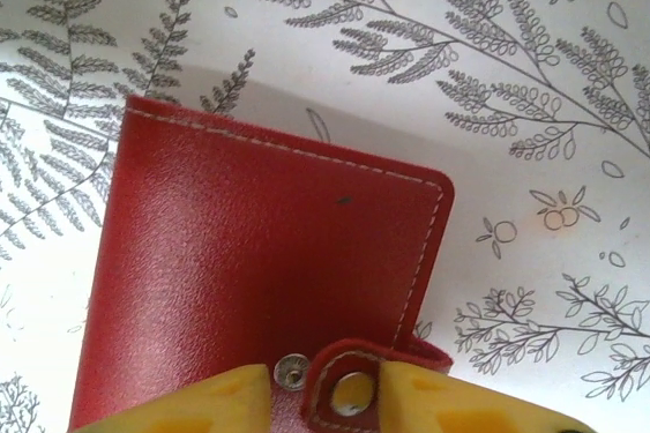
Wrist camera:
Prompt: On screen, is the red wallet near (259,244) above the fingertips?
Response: Yes.

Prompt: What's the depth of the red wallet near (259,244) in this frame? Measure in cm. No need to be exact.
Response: ~10 cm.

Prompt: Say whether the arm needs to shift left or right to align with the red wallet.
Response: Left.

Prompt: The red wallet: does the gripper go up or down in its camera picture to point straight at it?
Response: Up.

